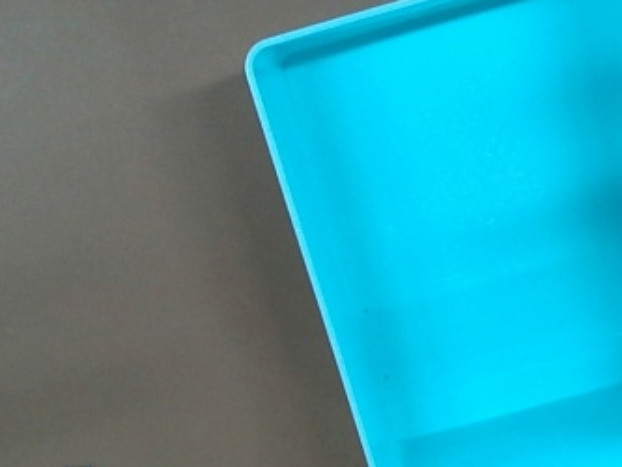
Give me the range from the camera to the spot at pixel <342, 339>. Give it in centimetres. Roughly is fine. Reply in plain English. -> Looking through the camera, the spot at pixel <342, 339> is about 43 cm away.
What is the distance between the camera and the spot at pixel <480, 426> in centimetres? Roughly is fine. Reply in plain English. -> As far as I can tell, the spot at pixel <480, 426> is 51 cm from the camera.
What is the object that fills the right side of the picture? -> It is a shallow blue tray or bin with a raised rim and a rounded corner.
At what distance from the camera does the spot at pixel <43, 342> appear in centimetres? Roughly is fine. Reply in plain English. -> Measured from the camera, the spot at pixel <43, 342> is 51 cm away.
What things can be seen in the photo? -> A bright blue tray or bin is resting on a plain grey-brown surface.
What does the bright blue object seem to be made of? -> Smooth plastic
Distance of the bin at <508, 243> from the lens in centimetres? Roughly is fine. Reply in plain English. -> The bin at <508, 243> has a depth from the camera of 48 cm.
